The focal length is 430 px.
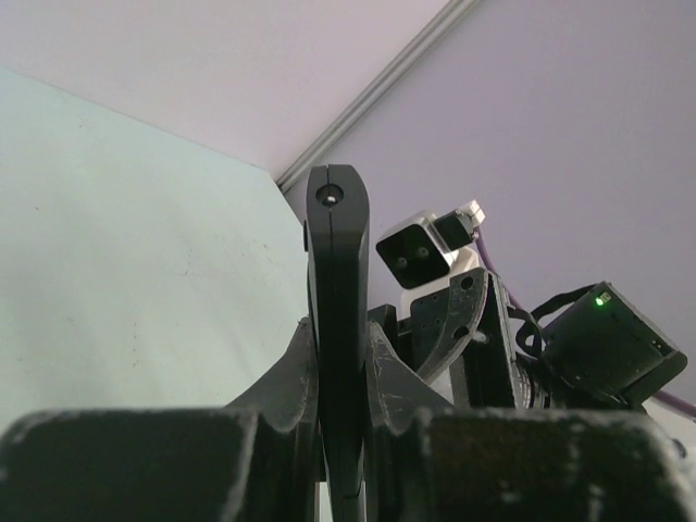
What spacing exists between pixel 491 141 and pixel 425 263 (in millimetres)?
583

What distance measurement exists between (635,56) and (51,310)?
870mm

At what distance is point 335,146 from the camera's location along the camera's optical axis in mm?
940

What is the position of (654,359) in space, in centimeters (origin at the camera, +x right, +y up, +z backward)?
(18.0, -5.6, -25.0)

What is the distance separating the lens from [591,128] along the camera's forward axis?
706mm

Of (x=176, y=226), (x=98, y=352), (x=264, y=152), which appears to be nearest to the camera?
(x=98, y=352)

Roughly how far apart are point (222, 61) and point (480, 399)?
0.640 metres

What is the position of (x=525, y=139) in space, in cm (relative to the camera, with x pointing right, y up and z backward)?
(31.1, 22.3, -75.5)

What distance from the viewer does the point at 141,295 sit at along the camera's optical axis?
1.428 feet

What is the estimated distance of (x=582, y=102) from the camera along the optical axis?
0.715 meters

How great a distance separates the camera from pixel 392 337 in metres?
0.264

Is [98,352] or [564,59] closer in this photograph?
[98,352]

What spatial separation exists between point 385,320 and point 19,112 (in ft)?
1.602

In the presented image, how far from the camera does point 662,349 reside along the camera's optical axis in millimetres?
250

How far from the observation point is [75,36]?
1.688 ft

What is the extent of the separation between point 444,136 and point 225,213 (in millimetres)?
444

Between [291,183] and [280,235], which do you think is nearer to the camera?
[280,235]

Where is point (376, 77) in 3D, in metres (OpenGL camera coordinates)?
(0.052, 0.387, -0.877)

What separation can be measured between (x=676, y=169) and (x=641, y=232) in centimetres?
10.7

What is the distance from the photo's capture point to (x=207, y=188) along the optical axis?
0.681 meters

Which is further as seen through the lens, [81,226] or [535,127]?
[535,127]

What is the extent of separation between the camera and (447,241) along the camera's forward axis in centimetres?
28.1

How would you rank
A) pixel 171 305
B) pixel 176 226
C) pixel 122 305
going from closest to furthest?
pixel 122 305 → pixel 171 305 → pixel 176 226
